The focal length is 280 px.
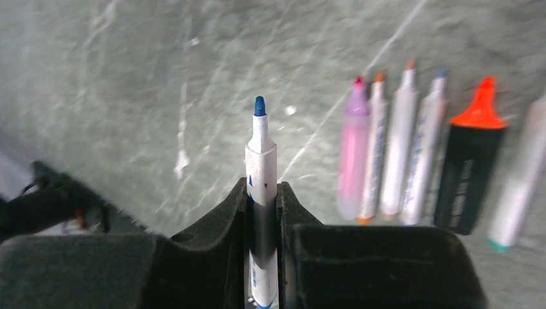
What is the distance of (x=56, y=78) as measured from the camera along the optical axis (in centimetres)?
38.6

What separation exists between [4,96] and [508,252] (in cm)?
72.0

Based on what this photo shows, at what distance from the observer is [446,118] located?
6.91 inches

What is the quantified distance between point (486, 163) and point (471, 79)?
1.96 inches

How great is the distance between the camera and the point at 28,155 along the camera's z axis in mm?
511

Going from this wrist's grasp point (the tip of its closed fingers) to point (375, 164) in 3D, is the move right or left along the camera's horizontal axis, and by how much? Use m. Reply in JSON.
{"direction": "right", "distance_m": 0.074}

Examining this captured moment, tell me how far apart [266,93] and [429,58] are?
120 mm

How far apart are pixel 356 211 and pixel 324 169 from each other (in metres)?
0.04

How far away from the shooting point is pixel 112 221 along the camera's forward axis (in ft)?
1.39

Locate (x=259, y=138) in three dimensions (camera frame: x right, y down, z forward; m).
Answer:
(-0.007, -0.005, 0.099)

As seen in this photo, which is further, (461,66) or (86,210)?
(86,210)

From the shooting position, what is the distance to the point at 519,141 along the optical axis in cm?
16.1

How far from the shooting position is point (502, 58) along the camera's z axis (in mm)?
154

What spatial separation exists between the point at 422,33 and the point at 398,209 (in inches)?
4.60

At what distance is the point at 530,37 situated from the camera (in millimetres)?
147

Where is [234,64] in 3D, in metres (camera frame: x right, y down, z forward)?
(-0.038, -0.076, 0.240)

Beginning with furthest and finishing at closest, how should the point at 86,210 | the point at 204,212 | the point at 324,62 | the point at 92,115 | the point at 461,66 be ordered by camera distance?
1. the point at 86,210
2. the point at 92,115
3. the point at 204,212
4. the point at 324,62
5. the point at 461,66

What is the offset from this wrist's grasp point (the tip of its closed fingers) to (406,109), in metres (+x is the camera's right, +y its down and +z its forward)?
(0.088, -0.047, 0.028)

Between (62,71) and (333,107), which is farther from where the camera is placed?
(62,71)

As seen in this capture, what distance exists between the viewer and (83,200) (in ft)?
1.43

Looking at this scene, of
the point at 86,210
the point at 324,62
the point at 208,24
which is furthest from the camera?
the point at 86,210

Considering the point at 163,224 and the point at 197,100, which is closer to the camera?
the point at 197,100

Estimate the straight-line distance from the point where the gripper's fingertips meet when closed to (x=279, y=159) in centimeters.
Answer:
9.7

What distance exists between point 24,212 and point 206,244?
1.582ft

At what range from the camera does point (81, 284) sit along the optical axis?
3.0 cm

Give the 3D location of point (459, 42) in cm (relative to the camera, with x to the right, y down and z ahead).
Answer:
(10.6, -6.5, 16.2)

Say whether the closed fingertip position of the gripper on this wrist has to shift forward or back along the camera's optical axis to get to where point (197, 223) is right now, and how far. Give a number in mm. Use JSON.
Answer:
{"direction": "back", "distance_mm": 59}
